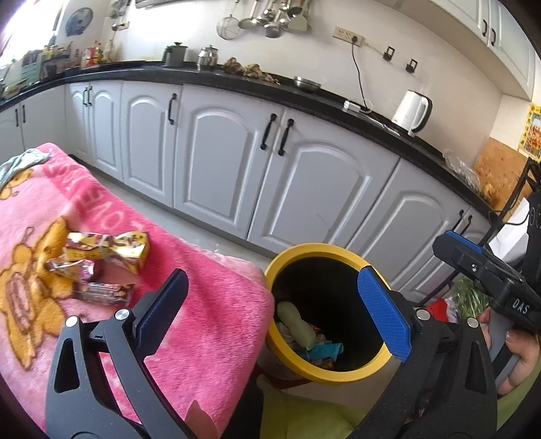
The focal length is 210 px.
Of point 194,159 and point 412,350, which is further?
point 194,159

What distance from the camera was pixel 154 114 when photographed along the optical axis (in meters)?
0.697

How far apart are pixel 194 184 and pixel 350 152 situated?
2.049ft

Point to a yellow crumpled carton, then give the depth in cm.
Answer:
[108, 248], 18.6 cm

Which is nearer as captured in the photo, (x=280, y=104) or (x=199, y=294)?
(x=199, y=294)

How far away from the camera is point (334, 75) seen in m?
0.894

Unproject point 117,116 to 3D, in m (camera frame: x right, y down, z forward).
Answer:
(-0.764, -0.494, 0.746)

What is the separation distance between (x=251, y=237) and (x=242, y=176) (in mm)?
285

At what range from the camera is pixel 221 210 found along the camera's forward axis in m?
0.874

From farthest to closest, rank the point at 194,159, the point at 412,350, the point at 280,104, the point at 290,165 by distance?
the point at 194,159 → the point at 290,165 → the point at 280,104 → the point at 412,350

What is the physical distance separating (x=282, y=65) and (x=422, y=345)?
1.245 m

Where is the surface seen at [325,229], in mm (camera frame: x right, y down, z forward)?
(209, 55, 775)

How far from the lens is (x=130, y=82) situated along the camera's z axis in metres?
0.632

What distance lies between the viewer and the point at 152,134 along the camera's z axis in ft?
2.476

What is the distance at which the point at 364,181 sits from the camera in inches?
24.80

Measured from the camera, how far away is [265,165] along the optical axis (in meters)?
0.704

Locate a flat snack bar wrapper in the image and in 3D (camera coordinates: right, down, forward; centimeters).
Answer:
[103, 293], at (-17.5, 8.2, 15.5)

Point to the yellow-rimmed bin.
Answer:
(325, 375)

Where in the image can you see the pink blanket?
(210,321)

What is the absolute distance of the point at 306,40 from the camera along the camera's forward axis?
81.7 centimetres

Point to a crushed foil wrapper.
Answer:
[73, 268]

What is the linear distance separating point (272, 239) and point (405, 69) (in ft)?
3.810
